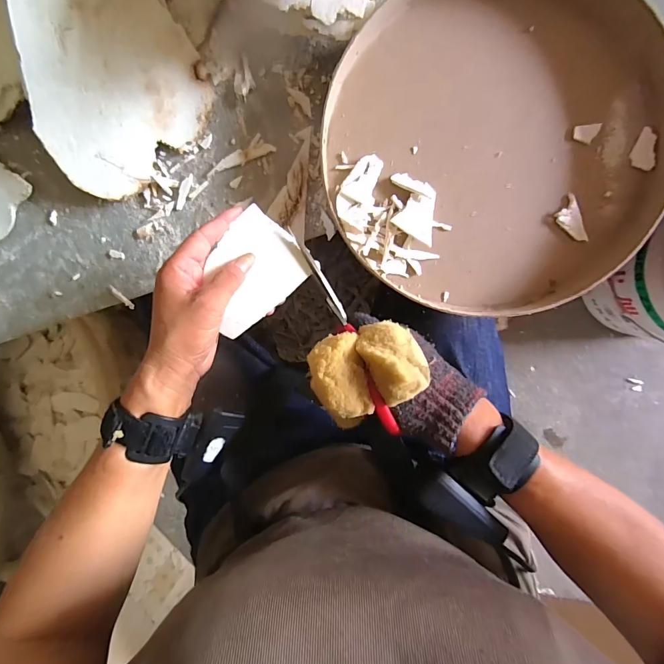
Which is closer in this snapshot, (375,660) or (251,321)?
(375,660)

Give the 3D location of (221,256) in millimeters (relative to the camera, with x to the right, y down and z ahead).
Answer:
(-94, -65, 314)

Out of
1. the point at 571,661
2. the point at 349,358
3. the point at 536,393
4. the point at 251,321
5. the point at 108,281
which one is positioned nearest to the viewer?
the point at 571,661

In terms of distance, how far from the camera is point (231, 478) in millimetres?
372

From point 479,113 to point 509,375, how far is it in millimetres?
661

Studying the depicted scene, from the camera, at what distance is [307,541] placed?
0.25 m

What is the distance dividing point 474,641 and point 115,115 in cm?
47.9

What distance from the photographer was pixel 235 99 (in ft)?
1.23

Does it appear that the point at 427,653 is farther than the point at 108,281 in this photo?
No

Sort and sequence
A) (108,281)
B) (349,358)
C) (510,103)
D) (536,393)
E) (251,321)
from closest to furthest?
1. (349,358)
2. (251,321)
3. (510,103)
4. (108,281)
5. (536,393)

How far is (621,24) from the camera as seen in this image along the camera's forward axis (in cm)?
32.2

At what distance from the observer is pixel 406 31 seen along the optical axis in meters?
0.34

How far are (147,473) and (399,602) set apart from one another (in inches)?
7.61

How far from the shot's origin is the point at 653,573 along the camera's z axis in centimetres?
24.3

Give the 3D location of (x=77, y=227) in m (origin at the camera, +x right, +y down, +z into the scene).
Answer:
(-0.281, -0.117, 0.403)

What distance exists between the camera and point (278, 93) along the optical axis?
1.221 feet

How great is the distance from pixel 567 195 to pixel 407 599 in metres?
0.36

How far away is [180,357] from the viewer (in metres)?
0.28

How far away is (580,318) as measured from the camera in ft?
2.77

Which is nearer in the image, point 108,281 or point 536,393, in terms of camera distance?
point 108,281

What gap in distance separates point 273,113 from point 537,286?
31.7 centimetres

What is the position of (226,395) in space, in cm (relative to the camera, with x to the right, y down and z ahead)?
(-12.4, 7.2, 44.6)

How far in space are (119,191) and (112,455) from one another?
26.2 cm
